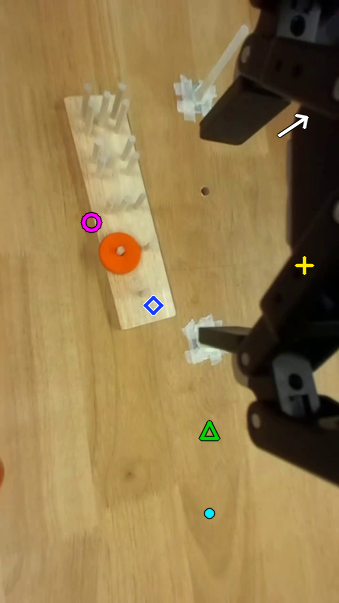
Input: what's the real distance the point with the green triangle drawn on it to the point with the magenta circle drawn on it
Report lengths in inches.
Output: The distance is about 8.9 in.
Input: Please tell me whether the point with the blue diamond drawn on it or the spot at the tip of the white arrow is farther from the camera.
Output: Farther: the point with the blue diamond drawn on it
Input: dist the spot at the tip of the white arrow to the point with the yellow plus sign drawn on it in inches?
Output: That's roughly 1.6 in.
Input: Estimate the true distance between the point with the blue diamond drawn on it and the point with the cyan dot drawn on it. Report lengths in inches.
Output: I get 8.1 in.
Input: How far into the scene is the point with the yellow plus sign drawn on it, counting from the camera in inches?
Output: Depth: 3.2 in.
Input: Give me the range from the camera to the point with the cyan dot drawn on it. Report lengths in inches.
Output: Maybe 13.0 in.
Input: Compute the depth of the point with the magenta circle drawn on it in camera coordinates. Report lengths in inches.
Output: Its depth is about 12.4 in.
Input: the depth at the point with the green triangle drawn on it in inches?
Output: Looks like 13.2 in.
